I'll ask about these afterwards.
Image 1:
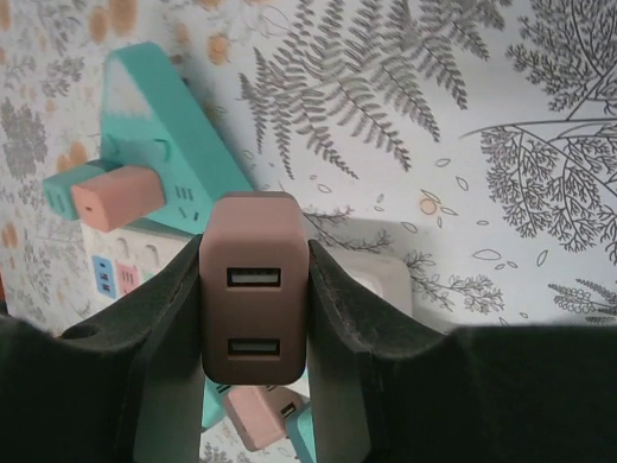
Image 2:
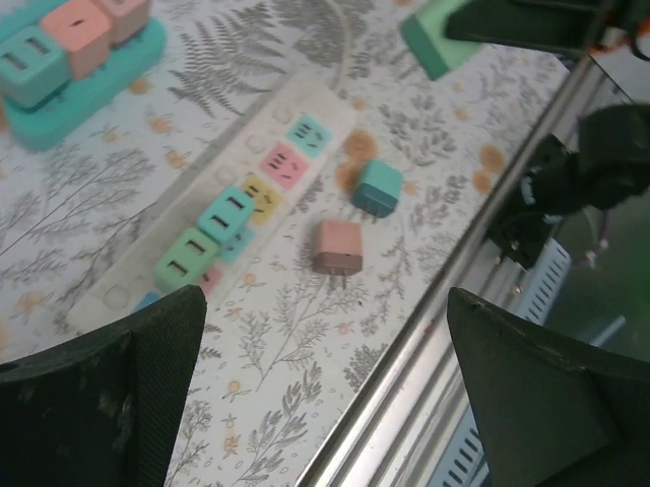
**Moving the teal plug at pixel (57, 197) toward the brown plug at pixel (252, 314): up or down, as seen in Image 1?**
down

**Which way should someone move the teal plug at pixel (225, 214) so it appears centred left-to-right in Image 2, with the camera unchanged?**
right

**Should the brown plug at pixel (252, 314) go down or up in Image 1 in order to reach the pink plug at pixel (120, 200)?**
up

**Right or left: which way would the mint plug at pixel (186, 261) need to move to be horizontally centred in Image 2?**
right

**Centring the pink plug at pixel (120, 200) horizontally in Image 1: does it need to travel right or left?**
right

